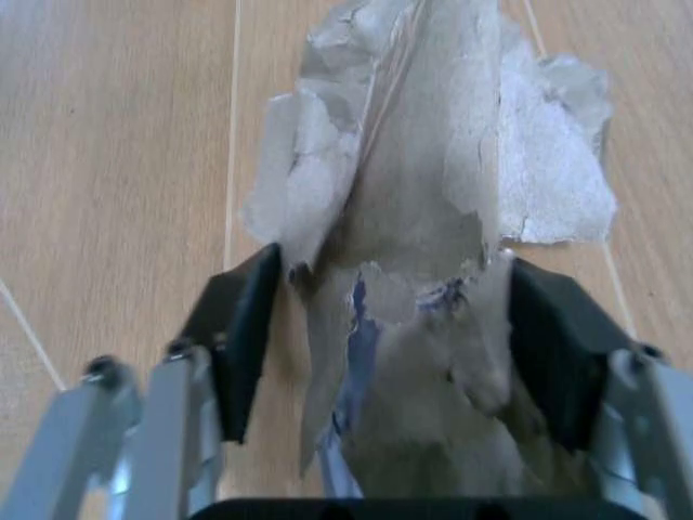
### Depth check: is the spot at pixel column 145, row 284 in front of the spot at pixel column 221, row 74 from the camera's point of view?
yes

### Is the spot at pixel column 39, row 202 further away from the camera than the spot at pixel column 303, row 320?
yes

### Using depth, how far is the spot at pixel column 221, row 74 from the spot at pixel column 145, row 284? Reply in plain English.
Best guess: 7.8 cm.

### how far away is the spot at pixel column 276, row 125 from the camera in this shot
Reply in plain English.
14.7 cm or so.

